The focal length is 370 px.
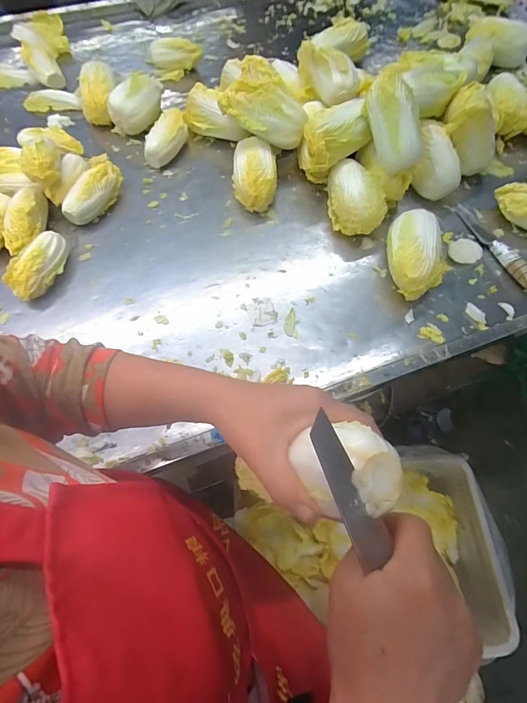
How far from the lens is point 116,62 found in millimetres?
841

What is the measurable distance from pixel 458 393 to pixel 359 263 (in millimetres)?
930

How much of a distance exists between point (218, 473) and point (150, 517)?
0.769 metres

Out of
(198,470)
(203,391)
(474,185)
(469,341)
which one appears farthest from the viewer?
(198,470)

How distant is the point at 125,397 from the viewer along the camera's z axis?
302mm

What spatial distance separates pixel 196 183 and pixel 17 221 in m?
0.296

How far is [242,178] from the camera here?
2.021 ft

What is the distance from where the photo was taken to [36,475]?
215 millimetres

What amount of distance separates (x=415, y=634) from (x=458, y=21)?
122.4 centimetres

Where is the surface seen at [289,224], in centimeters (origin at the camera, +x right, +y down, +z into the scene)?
(4.6, -22.2, 64.0)

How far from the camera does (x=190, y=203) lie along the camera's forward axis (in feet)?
2.145

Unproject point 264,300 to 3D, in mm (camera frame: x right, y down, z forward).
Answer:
(1, -78, 569)

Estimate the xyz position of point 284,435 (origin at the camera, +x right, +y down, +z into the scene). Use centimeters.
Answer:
(1.5, 5.8, 25.4)

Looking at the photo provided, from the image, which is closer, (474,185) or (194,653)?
(194,653)

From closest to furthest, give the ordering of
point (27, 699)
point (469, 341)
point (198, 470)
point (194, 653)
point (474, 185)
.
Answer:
1. point (27, 699)
2. point (194, 653)
3. point (469, 341)
4. point (474, 185)
5. point (198, 470)

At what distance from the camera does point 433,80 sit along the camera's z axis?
59.4 cm

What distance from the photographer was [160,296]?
0.571 metres

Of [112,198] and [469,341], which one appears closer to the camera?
[469,341]

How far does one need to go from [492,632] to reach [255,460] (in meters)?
0.932

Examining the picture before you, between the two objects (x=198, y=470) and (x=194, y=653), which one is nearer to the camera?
(x=194, y=653)

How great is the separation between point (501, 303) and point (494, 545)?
2.213ft

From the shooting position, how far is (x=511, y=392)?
1.244 m

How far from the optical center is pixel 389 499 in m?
0.224
